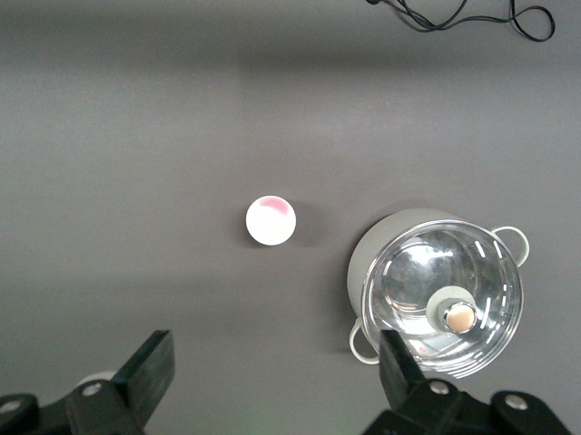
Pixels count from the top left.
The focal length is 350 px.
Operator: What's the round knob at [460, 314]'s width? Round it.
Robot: About 4cm.
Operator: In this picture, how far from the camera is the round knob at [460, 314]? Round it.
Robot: About 46cm.
